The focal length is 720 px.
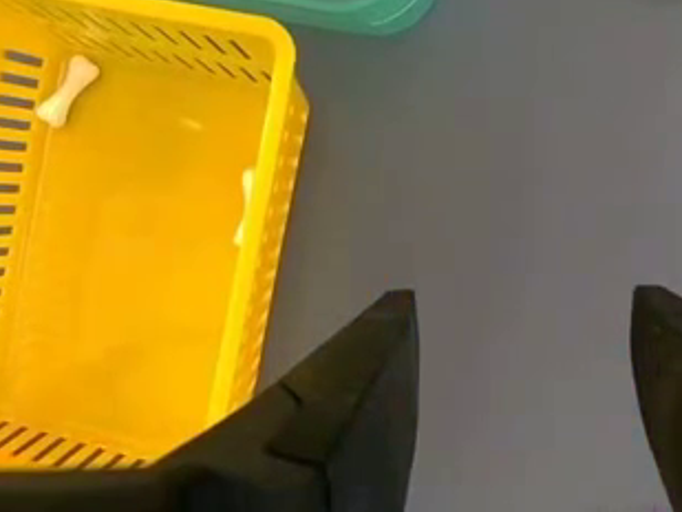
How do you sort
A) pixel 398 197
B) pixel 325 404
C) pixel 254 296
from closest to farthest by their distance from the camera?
pixel 325 404 → pixel 254 296 → pixel 398 197

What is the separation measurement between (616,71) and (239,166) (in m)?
0.123

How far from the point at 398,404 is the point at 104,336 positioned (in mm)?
192

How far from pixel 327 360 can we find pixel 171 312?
6.96 inches

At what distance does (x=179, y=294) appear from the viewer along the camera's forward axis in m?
0.248

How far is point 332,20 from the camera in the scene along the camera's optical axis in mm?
186

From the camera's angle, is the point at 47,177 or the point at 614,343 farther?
the point at 47,177

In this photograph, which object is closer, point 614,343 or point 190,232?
point 614,343

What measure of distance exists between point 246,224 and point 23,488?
0.144 metres

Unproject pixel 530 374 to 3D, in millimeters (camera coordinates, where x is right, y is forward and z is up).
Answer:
(60, 221, -37)

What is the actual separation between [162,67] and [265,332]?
0.301ft

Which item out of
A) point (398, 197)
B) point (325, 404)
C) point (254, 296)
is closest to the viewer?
point (325, 404)

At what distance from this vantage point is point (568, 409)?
0.718 ft

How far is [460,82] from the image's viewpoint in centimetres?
22.0

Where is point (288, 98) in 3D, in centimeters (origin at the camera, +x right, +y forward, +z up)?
(-1.3, 17.7, 3.9)

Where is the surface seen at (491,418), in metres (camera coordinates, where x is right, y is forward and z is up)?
(0.048, 0.226, -0.051)

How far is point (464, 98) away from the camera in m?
0.220

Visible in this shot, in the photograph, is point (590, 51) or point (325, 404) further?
point (590, 51)

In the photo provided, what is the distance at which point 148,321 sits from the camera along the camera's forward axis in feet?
0.824

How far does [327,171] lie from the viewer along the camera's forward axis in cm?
23.4

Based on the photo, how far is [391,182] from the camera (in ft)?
0.749

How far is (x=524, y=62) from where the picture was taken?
214 mm

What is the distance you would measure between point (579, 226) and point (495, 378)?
55mm
